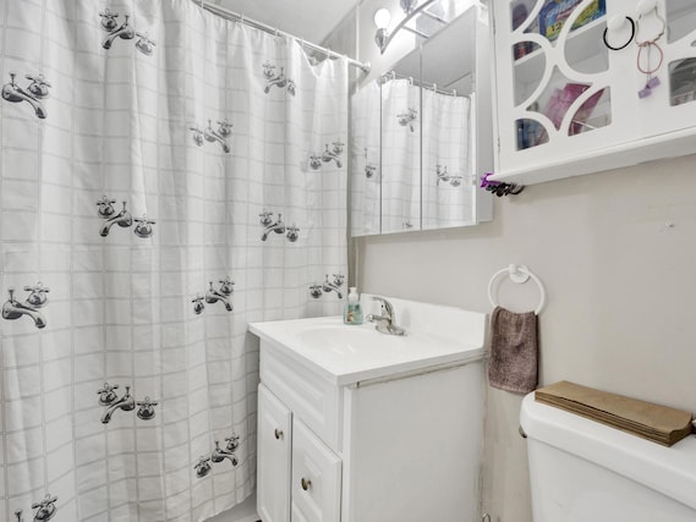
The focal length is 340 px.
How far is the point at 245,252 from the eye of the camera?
133 cm

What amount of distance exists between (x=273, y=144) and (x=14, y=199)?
86 centimetres

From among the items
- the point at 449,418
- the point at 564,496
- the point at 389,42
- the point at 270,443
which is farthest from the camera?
the point at 389,42

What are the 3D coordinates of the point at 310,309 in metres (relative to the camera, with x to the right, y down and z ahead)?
(-0.17, 0.22, 1.50)

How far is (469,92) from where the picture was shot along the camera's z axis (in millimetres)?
1053

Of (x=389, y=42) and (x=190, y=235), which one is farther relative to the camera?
(x=389, y=42)

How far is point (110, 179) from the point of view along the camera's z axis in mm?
1065

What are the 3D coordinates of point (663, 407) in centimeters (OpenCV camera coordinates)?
(62, 29, 69)

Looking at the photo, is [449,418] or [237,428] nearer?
[449,418]

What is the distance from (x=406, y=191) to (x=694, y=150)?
0.80 metres

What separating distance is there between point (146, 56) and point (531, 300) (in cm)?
143

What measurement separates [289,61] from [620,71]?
1.16 metres

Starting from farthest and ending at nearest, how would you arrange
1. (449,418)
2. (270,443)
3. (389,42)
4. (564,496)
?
(389,42) > (270,443) > (449,418) > (564,496)

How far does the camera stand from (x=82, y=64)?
1040mm

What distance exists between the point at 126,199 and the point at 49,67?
0.42m

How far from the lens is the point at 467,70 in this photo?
1.07m

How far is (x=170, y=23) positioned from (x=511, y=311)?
1491 mm

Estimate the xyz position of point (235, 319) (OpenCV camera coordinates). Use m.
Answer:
(-0.44, 0.23, 1.30)

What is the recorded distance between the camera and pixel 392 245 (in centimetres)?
143

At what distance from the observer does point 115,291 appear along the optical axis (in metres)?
1.08

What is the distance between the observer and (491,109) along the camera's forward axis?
1038 millimetres

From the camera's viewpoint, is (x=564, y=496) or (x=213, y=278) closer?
(x=564, y=496)

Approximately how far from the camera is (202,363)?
122cm
